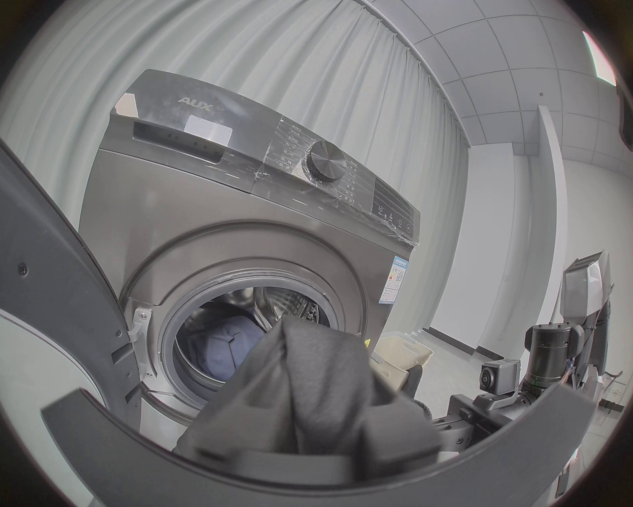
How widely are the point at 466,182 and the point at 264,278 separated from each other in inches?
118.09

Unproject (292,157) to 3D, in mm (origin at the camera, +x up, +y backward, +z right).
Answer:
(123, -205, -31)

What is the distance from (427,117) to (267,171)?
1.924 m

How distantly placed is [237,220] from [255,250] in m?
0.049

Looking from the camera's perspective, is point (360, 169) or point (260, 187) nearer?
point (260, 187)

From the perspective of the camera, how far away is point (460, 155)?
1.735 meters

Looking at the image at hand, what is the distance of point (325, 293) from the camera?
0.290 meters

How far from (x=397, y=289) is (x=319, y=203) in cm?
28.7

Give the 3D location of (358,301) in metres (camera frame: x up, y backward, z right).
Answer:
(-0.096, -0.338, 0.085)

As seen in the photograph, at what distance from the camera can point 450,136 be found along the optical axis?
4.950 feet

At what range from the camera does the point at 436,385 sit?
0.907 m

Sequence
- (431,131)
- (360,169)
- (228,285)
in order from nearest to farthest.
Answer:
(228,285) < (360,169) < (431,131)

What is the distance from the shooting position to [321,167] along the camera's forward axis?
213 mm

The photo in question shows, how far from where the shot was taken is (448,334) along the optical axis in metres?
1.814

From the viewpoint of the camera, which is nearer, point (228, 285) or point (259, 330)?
point (228, 285)

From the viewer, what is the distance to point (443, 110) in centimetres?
137.3

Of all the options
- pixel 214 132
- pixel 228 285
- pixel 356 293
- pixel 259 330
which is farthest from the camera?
pixel 259 330

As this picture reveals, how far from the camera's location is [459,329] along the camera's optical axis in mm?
1718

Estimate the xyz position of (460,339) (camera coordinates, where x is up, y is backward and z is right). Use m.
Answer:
(-1.091, -1.673, 1.818)

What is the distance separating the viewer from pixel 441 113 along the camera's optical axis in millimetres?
1360

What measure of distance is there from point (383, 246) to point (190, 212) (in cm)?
32.0

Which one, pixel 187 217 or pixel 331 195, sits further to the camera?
pixel 331 195

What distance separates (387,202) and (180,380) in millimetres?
481
